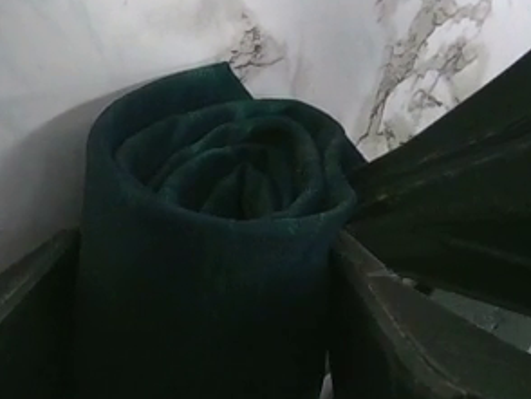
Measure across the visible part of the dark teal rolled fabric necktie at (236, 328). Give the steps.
Real size ≈ 4.8 cm
Edge pixels: (74, 314), (326, 336)
Size in pixels = √((326 - 74)² + (336 - 314)²) = 253 px
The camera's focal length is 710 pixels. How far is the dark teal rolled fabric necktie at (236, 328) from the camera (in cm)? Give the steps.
Distance from the camera = focal length · real size / size in pixels = 710 · 4.8 / 253 = 13.5 cm
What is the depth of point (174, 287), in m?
0.12
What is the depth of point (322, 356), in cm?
13.9
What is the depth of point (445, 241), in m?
0.17
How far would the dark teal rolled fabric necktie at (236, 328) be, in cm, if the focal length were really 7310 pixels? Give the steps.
Distance from the camera = focal length · real size / size in pixels = 7310 · 4.8 / 253 = 138.7 cm
